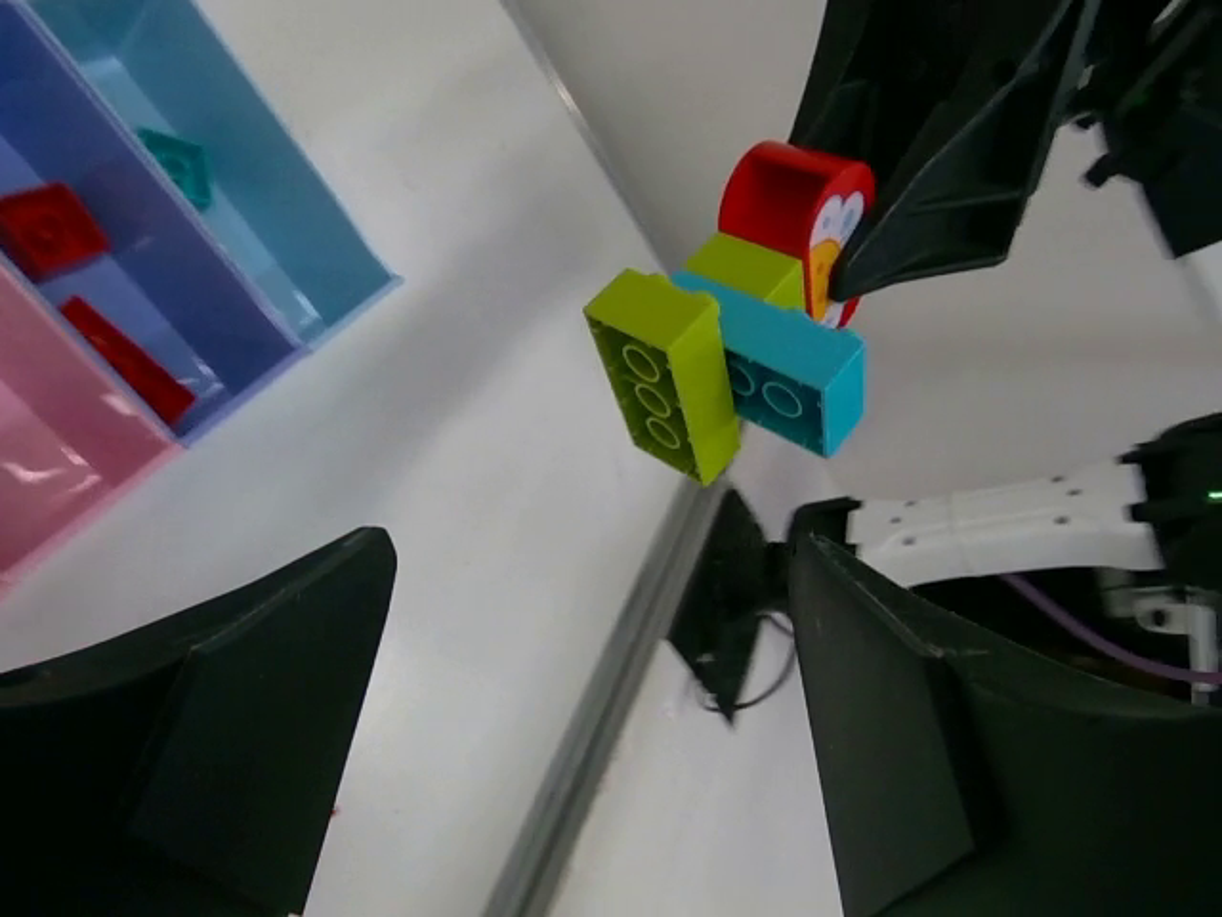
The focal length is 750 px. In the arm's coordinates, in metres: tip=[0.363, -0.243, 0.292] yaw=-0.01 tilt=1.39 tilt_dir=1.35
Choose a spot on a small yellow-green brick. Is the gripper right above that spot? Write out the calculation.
Small yellow-green brick: pixel (655, 333)
Spot straight below the gripper: (108, 671)
Error right in the image ~ 0.025 m
Error up in the image ~ 0.064 m
Image right, in the arm's axes = (cos(yaw), sin(yaw)) = (cos(-0.01), sin(-0.01)) = (1.000, -0.010)
Image up, in the arm's axes = (-sin(yaw), cos(yaw)) = (0.010, 1.000)
Move = error right * image right + error up * image up = 0.025 * (1.000, -0.010) + 0.064 * (0.010, 1.000) = (0.026, 0.064) m
Goal = tip + move = (0.363, -0.243) + (0.026, 0.064) = (0.389, -0.179) m
Distance to move = sqrt(0.026**2 + 0.064**2) = 0.069 m
Lined up (within 0.02 m)? 0.069 >= 0.02, so no
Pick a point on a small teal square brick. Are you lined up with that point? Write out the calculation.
Small teal square brick: pixel (795, 367)
Spot straight below the gripper: (108, 671)
Error right in the image ~ 0.054 m
Error up in the image ~ 0.059 m
Image right, in the arm's axes = (cos(yaw), sin(yaw)) = (cos(-0.01), sin(-0.01)) = (1.000, -0.010)
Image up, in the arm's axes = (-sin(yaw), cos(yaw)) = (0.010, 1.000)
Move = error right * image right + error up * image up = 0.054 * (1.000, -0.010) + 0.059 * (0.010, 1.000) = (0.055, 0.058) m
Goal = tip + move = (0.363, -0.243) + (0.055, 0.058) = (0.418, -0.185) m
Distance to move = sqrt(0.055**2 + 0.058**2) = 0.080 m
Lined up (within 0.02 m)? 0.080 >= 0.02, so no
